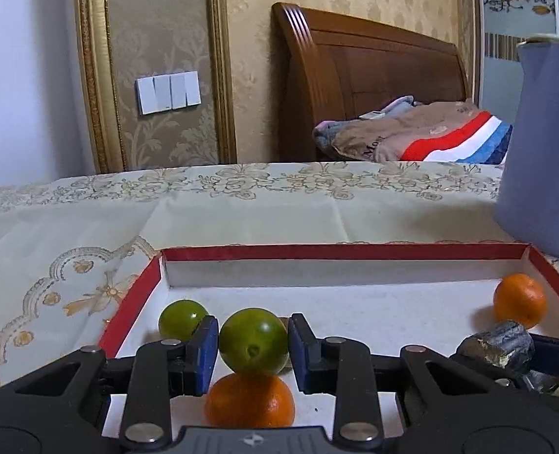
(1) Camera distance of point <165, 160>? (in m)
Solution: Approximately 0.897 m
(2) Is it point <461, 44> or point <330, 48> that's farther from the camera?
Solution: Point <461, 44>
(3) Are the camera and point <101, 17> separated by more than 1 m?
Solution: No
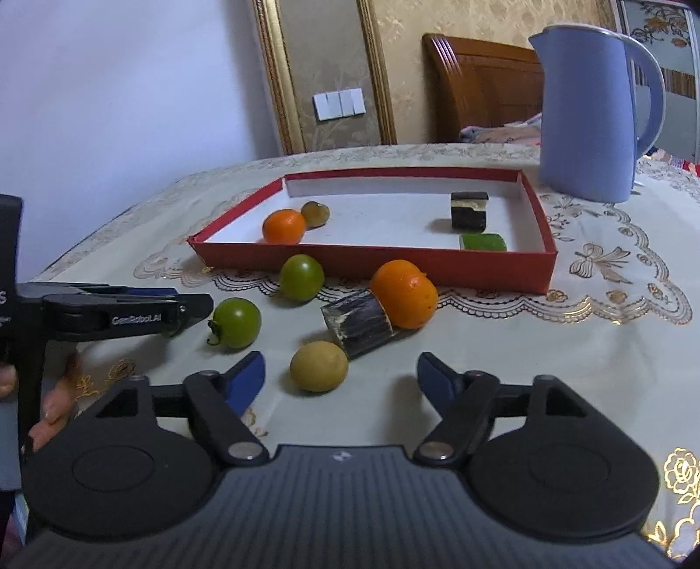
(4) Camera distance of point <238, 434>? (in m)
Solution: Approximately 0.062 m
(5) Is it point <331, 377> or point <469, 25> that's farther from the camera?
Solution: Point <469, 25>
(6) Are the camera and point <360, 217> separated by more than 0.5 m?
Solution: No
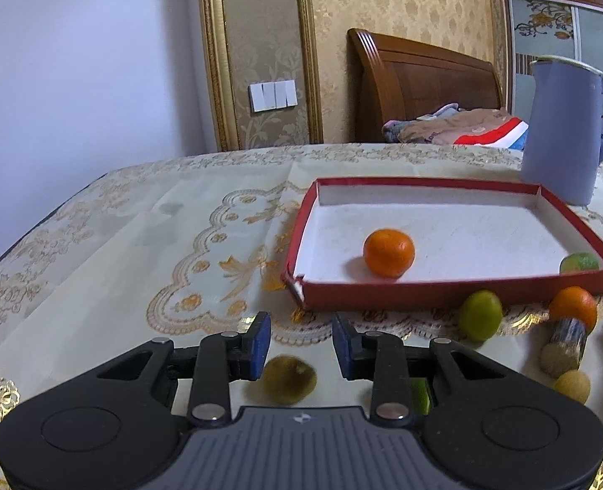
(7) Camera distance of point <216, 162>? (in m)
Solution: Approximately 0.605 m
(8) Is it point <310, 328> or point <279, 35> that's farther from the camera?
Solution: Point <279, 35>
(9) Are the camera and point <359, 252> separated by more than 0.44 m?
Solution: No
